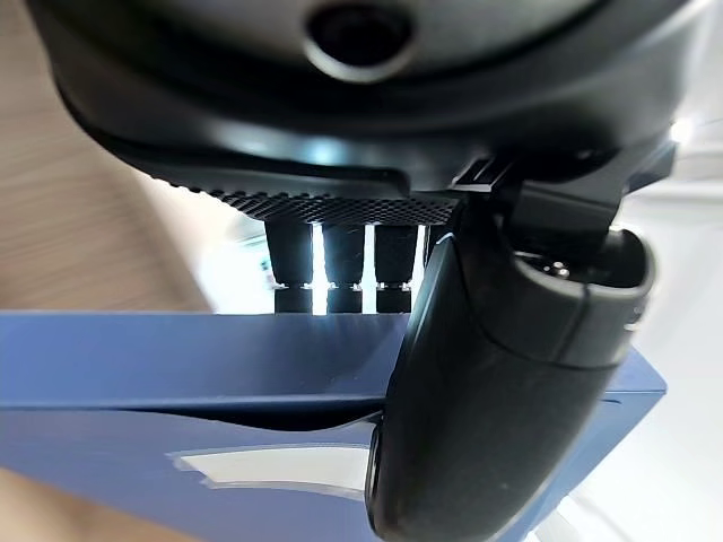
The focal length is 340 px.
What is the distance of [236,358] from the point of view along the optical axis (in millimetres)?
95

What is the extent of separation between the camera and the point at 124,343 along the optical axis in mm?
103

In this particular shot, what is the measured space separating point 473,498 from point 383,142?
0.076 m

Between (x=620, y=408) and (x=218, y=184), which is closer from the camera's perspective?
(x=218, y=184)

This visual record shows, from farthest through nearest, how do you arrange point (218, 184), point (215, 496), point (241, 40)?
1. point (215, 496)
2. point (218, 184)
3. point (241, 40)

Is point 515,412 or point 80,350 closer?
point 515,412

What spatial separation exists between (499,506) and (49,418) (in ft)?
0.398

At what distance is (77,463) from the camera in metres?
0.113

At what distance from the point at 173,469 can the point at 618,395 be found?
146 millimetres

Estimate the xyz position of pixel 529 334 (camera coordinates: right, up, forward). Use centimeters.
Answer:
(2.5, -0.8, 5.8)

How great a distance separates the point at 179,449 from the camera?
0.107m

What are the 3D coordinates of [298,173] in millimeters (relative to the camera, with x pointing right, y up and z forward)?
(-15, 20, 63)

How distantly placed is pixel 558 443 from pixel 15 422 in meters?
0.142

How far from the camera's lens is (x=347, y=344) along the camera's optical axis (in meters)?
0.092

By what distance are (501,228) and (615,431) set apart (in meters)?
0.103

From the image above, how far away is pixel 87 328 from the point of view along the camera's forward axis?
0.107m

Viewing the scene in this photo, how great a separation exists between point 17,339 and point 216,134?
10.5cm

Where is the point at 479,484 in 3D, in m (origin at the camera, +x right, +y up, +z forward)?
(0.022, -0.043, 0.073)

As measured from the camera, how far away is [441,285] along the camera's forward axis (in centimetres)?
6.8

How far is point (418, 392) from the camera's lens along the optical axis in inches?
2.68

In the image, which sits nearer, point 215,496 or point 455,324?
point 455,324

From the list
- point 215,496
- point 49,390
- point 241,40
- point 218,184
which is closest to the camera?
point 241,40

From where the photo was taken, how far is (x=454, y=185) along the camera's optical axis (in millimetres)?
63
